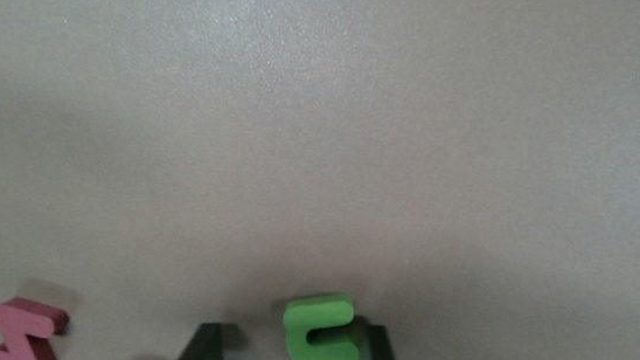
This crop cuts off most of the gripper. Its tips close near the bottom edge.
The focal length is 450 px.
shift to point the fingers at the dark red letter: Left by 9.4 centimetres; up by 0.7 centimetres
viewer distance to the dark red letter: 15.6 centimetres
